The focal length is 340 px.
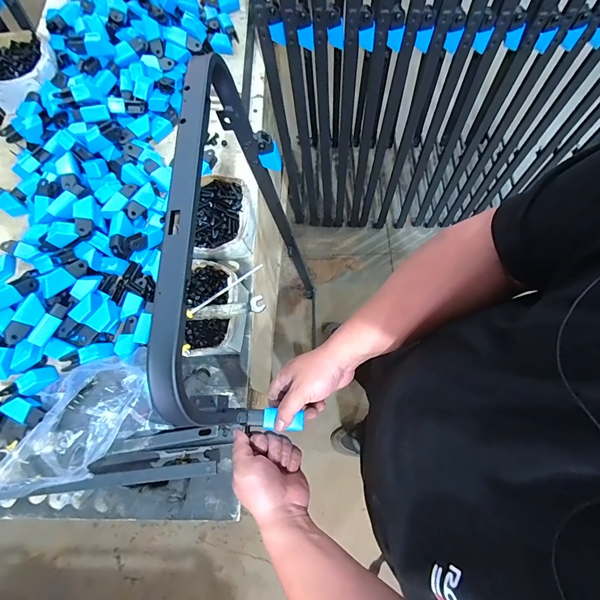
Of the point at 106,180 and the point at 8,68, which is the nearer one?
the point at 106,180

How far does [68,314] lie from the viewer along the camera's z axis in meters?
0.600

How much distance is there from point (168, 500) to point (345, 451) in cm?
81.6

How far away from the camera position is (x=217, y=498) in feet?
1.806

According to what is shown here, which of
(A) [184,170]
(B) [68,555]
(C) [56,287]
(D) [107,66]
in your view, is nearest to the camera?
(A) [184,170]

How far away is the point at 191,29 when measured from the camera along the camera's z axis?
0.836m

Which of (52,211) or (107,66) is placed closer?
(52,211)

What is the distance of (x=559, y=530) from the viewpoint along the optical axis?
194mm

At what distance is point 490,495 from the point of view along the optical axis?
0.239 metres

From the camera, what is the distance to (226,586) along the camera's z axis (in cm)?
113.0

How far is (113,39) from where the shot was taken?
82.1cm

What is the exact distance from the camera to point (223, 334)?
23.02 inches

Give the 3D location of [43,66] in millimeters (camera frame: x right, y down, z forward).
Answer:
(-601, -548, 795)

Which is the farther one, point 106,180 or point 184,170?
point 106,180

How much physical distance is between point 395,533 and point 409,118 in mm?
1666

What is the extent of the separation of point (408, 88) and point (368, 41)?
70.4 cm

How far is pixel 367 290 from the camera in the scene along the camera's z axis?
1.454m

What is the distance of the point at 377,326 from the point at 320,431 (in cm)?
96.5

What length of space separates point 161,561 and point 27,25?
5.433ft

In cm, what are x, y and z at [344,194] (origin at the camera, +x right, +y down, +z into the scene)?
(20.7, -49.0, 157.5)

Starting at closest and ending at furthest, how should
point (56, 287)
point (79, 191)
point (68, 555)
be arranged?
point (56, 287)
point (79, 191)
point (68, 555)

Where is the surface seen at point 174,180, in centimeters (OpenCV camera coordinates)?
(-13.8, -13.2, 37.5)

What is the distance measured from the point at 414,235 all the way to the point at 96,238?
4.122 ft
